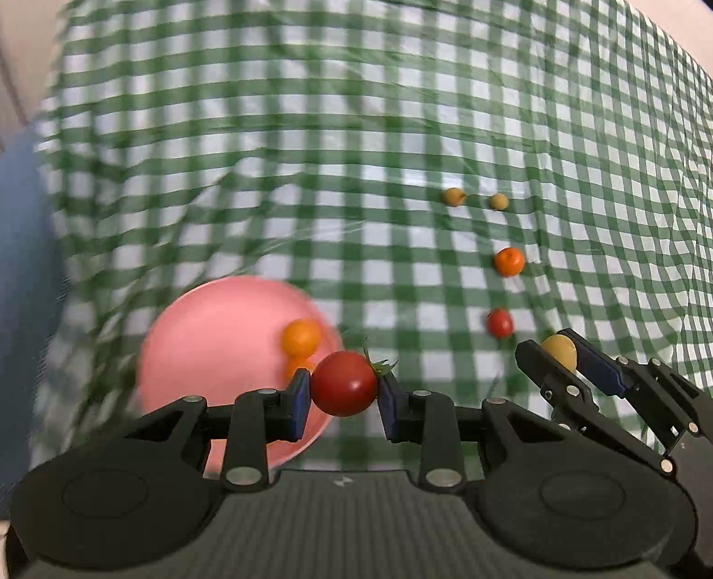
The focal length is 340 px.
Point x=177, y=480 is how far from the camera? Answer: 5.1 cm
Point x=236, y=54 is how far from the camera? Answer: 39.7 cm
Point x=540, y=164 is how far from the camera? Answer: 48.7 cm
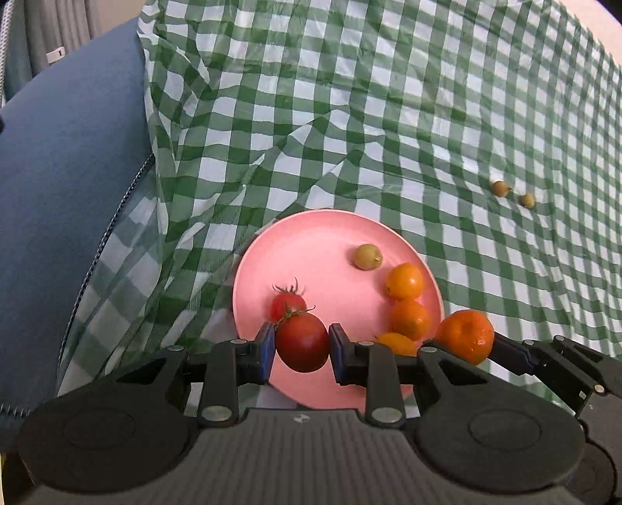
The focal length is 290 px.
Point x=124, y=244 is how far from the camera? Answer: 23.5 cm
Point x=356, y=175 is how far from the camera? Answer: 36.3 cm
Point x=435, y=246 is how far from the camera? Answer: 33.0 cm
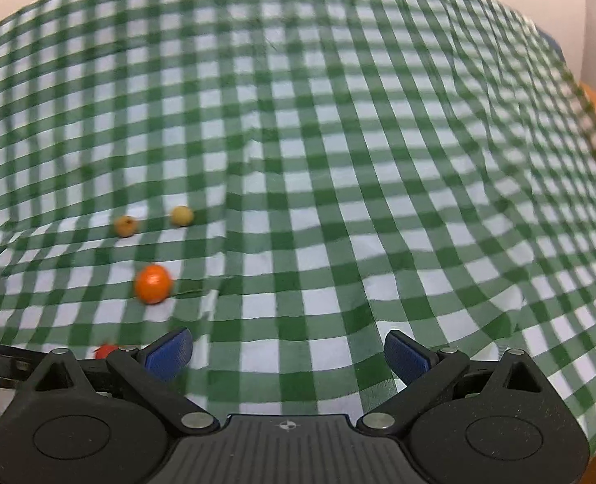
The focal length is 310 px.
Point x=237, y=119 is how far from the camera? Answer: 43.5 cm
Point x=451, y=383 is how far from the camera? Answer: 6.8 cm
Point x=205, y=52 is how far from the camera? Answer: 42.9 cm
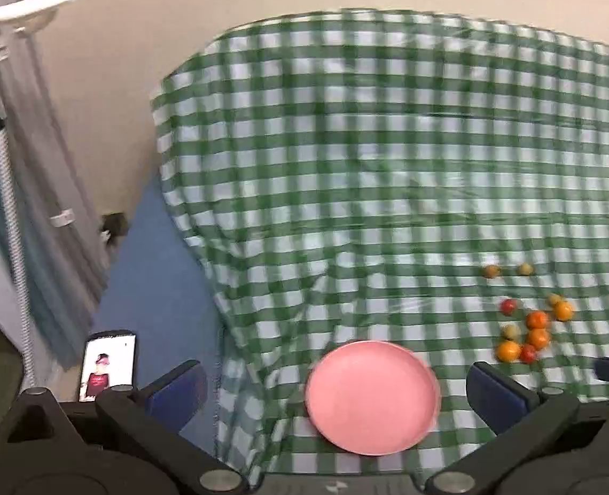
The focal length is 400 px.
Point x=422, y=367 is how far from the camera? Answer: 58.1 cm
Point x=129, y=265 is how far from the camera? Answer: 58.2 cm
Point x=556, y=188 is how far from the camera? Answer: 75.8 cm
